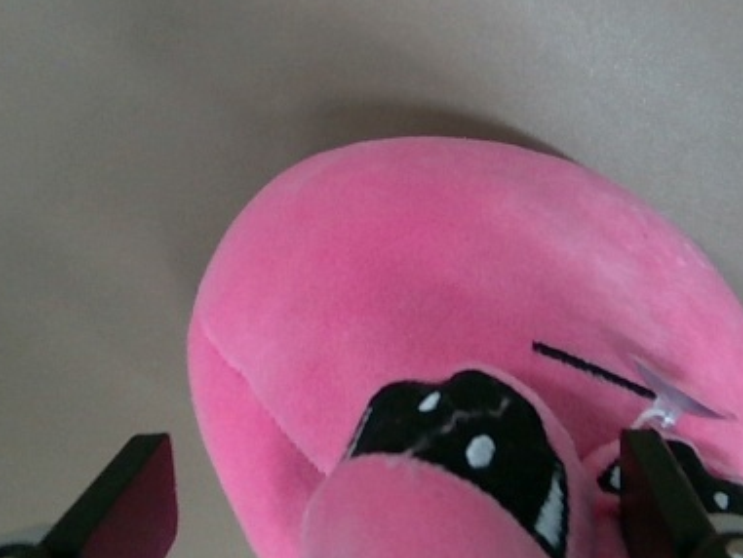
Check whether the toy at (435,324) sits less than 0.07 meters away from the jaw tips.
yes
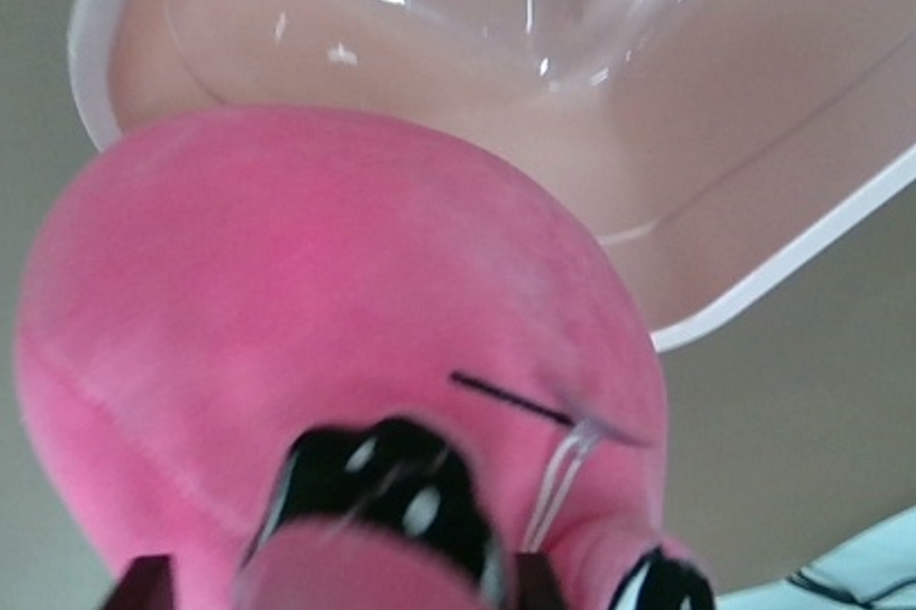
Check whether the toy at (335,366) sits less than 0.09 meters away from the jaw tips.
yes
